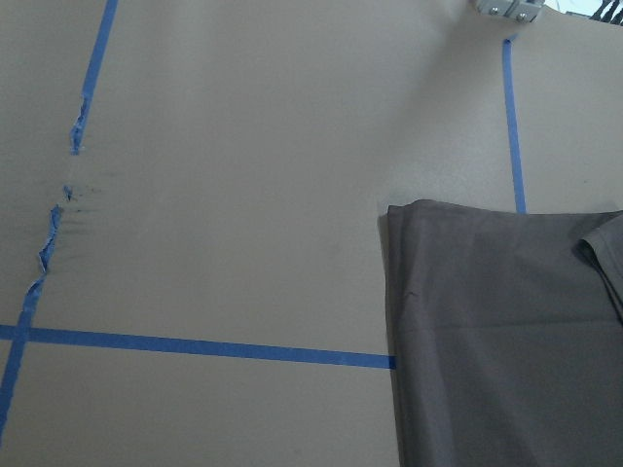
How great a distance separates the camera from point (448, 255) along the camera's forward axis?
1.288ft

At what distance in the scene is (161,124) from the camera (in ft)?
1.285

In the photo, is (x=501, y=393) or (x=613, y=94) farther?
(x=613, y=94)

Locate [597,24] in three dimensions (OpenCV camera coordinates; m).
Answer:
(0.334, -0.248, 0.526)

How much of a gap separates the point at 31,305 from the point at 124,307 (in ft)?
0.211

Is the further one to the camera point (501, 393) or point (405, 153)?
point (405, 153)

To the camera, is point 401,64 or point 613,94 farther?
point 613,94

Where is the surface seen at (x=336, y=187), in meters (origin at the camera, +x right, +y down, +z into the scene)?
(0.021, -0.043, 0.400)

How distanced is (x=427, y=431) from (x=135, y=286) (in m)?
0.246

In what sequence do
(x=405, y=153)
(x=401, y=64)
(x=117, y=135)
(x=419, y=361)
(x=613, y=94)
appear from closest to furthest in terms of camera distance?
(x=419, y=361) < (x=117, y=135) < (x=405, y=153) < (x=401, y=64) < (x=613, y=94)

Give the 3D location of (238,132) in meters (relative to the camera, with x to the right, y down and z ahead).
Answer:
(-0.066, -0.092, 0.401)

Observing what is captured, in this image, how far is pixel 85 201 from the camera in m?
0.359

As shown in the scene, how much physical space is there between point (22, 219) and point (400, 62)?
14.51 inches

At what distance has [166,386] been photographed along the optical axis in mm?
326

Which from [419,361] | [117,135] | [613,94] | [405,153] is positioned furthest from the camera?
[613,94]

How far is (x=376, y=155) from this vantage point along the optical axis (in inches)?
16.45

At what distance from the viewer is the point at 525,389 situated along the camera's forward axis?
0.367 meters

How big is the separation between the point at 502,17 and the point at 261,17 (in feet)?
0.886

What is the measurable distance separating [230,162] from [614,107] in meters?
0.418

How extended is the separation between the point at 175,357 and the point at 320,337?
0.110 m

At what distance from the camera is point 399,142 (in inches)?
16.79

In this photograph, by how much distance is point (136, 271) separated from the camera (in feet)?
1.143

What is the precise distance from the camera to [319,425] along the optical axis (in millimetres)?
334
